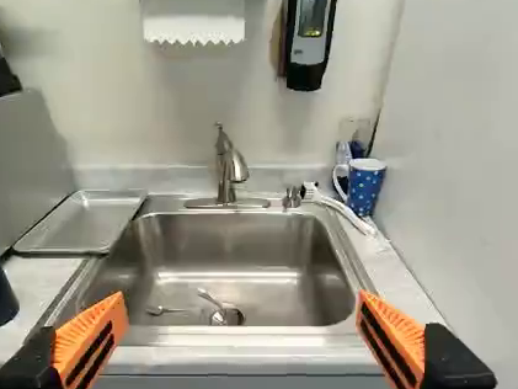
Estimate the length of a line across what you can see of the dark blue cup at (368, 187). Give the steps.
True size ≈ 7.3 cm
Edge pixels: (350, 186), (381, 188)
Apparent size = √((381 - 350)² + (188 - 186)²) = 31 px
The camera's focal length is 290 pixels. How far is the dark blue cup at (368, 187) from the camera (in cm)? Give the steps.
Distance = focal length × true size / apparent size = 290 × 7.3 / 31 = 68.3 cm
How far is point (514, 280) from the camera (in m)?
0.357
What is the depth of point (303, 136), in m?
0.828
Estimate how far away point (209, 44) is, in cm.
71.8
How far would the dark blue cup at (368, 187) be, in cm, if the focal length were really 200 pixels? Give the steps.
Distance = focal length × true size / apparent size = 200 × 7.3 / 31 = 47.1 cm
